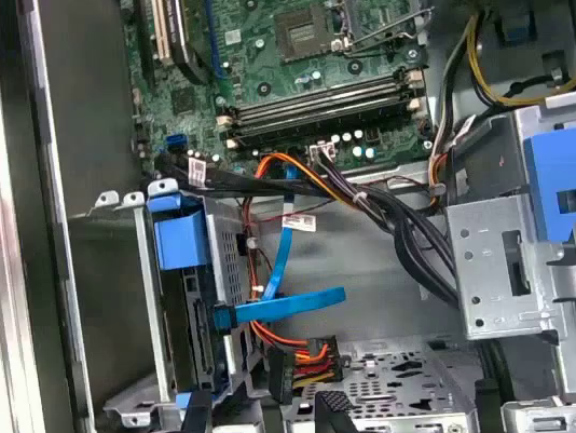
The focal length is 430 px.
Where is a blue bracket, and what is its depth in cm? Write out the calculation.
Pixel: (556, 159)
Opposite edges: (554, 131), (554, 242)
Apparent size = 242 - 131 = 111 px
Actual size ≈ 4.6 cm
Distance from the camera = focal length · actual size / apparent size = 430 · 4.6 / 111 = 17.8 cm
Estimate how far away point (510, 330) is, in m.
0.186
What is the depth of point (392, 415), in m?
0.203
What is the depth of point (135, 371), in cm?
28.2
